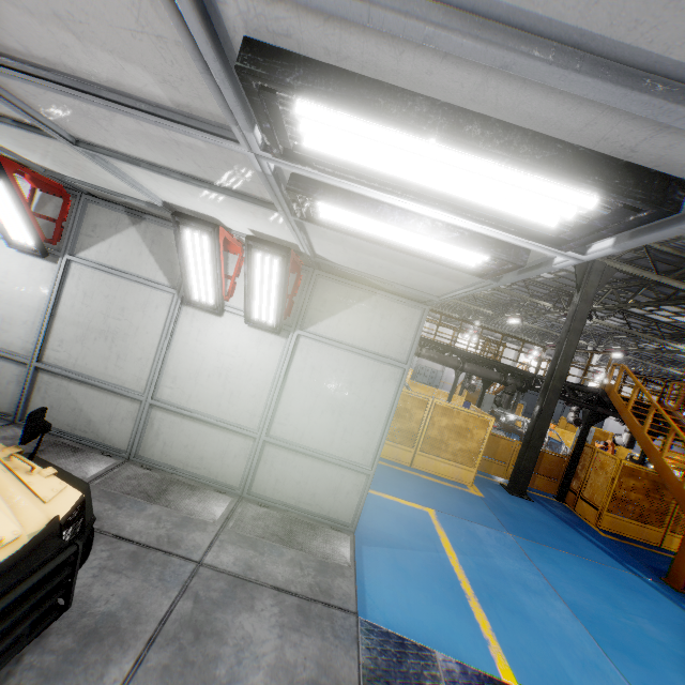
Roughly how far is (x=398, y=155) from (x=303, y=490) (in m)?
5.54

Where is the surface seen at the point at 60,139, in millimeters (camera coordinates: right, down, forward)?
(-2414, -1736, 2932)

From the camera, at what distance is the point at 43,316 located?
5.69 meters

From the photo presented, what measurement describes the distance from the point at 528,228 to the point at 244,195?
7.54 ft

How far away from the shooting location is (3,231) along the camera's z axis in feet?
17.6

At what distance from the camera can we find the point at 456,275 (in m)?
3.39

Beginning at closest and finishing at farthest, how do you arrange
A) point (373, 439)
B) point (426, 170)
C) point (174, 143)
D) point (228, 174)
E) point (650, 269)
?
point (426, 170)
point (174, 143)
point (228, 174)
point (373, 439)
point (650, 269)

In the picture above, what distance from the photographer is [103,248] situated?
5.69 meters

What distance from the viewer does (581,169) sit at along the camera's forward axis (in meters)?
1.17

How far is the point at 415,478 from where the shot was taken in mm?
9727

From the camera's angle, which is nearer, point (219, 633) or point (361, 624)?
point (219, 633)

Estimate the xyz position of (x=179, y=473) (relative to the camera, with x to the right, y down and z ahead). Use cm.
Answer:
(-275, 221, 576)

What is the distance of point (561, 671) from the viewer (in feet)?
14.8

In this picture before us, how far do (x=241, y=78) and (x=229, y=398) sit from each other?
16.9 feet

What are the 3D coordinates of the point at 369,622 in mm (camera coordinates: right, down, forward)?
(325, 3336, 4082)

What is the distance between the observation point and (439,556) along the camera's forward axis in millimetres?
6281

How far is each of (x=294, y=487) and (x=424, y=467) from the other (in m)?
6.02

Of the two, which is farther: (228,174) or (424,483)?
(424,483)

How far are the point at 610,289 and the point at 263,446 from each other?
57.9 ft

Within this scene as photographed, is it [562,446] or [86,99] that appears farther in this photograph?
[562,446]

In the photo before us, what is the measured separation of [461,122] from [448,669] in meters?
5.31

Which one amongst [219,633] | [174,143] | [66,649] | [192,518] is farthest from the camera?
[192,518]

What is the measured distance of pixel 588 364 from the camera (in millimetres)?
12812
